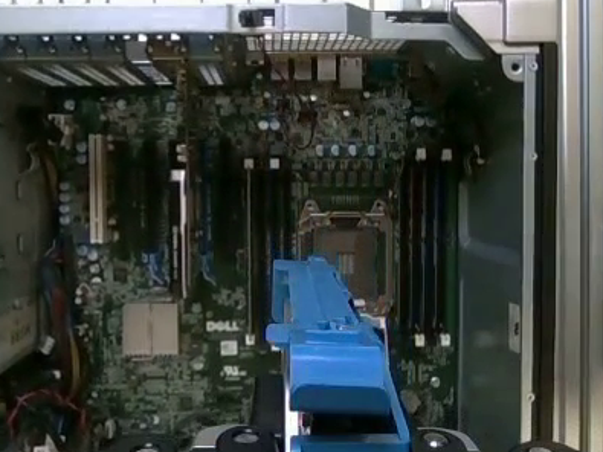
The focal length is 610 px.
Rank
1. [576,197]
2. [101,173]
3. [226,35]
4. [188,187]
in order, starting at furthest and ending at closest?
[576,197]
[101,173]
[188,187]
[226,35]

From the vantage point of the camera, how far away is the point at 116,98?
0.477m

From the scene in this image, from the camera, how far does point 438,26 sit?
35.1 centimetres

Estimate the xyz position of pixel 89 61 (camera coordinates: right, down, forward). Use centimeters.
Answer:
(-13.5, -10.4, 37.5)

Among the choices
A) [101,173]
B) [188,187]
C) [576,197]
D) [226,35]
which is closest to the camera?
[226,35]

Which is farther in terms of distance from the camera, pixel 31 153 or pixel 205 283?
pixel 205 283

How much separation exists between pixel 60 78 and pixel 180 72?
0.309ft

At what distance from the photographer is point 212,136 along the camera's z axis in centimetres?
48.2

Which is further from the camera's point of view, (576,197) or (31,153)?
(576,197)

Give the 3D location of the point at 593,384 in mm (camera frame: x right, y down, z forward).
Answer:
(256, 139, 543)

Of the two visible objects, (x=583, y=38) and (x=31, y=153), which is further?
(x=583, y=38)

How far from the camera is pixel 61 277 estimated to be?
0.459 m

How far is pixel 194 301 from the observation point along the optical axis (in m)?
0.490

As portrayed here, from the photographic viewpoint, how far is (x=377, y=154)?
48.9 centimetres

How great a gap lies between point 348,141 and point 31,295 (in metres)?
0.272

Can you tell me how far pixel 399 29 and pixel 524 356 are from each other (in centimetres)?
20.3

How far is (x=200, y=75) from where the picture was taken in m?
0.429

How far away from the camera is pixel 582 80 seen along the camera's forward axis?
0.516m

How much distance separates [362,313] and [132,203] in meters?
0.206

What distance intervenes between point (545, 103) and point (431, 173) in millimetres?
148

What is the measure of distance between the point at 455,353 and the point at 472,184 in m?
0.141

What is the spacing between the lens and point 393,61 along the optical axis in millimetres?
476

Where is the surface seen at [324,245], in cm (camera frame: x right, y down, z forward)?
(1.8, 1.5, 49.1)
